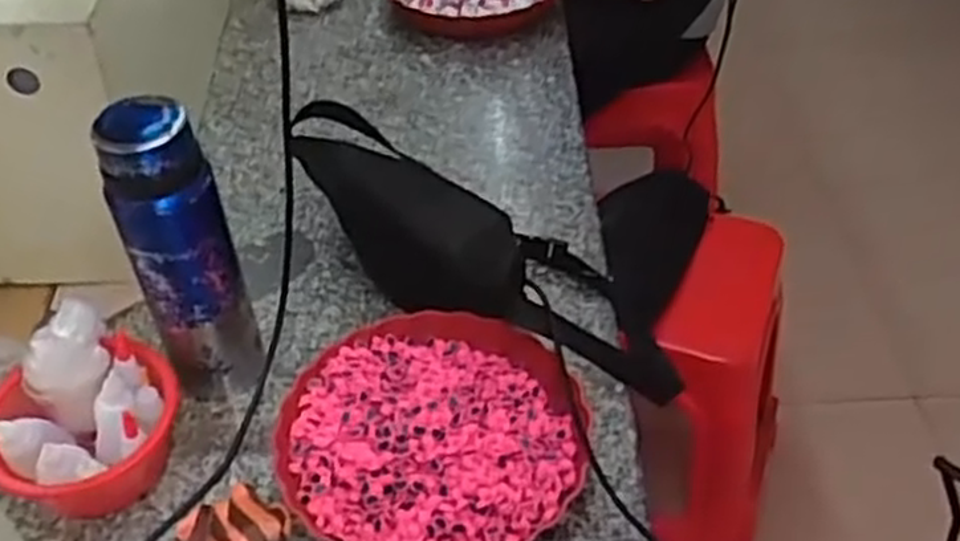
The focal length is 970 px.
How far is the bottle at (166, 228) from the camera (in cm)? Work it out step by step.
Opposite edges: (135, 96), (233, 389)
True size ≈ 24.9 cm
Size in the image = √((233 − 135)² + (389 − 96)²) = 309 px
Distance from the camera = focal length × true size / size in the image = 970 × 24.9 / 309 = 78.2 cm
